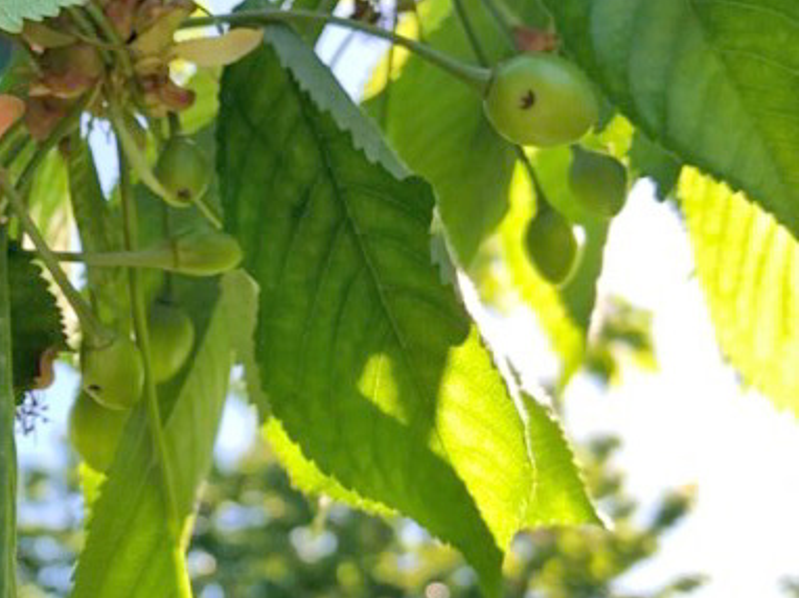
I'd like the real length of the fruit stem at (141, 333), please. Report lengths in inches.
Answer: 1.7 in
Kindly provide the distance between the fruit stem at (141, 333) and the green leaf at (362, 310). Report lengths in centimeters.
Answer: 2.6 cm
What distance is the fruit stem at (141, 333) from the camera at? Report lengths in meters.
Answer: 0.344 m
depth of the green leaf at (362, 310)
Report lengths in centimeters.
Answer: 33.8 cm
